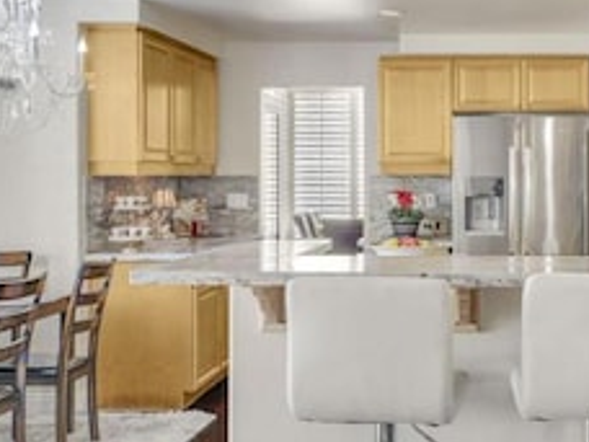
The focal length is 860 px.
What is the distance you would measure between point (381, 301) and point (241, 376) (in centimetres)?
72

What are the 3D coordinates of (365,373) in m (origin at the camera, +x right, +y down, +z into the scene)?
(0.18, 0.36, 2.08)

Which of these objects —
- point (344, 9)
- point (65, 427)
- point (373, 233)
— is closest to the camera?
point (65, 427)

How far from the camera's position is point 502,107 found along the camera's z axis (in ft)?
18.9

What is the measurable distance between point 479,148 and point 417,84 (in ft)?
2.29

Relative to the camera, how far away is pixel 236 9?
215 inches

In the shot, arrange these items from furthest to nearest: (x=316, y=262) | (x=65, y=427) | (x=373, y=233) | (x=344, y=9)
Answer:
1. (x=373, y=233)
2. (x=344, y=9)
3. (x=65, y=427)
4. (x=316, y=262)

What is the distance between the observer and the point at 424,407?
207 centimetres

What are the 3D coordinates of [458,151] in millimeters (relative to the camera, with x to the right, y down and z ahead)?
(1097, -464, 5605)

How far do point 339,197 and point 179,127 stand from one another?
1.42m

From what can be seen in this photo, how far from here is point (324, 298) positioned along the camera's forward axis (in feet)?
6.86

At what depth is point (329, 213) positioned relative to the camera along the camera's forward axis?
22.4ft

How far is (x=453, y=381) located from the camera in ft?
6.98

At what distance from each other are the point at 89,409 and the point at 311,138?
2.89 meters

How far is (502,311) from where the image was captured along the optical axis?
2491 millimetres

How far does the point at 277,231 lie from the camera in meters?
6.90

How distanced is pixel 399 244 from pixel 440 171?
779 mm

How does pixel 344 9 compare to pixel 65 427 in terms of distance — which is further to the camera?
pixel 344 9

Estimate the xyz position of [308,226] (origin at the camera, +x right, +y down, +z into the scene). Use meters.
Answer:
(0.13, 0.03, 6.39)

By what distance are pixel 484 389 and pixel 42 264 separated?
140 inches

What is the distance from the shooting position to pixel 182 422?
502 cm

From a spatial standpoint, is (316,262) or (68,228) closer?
(316,262)
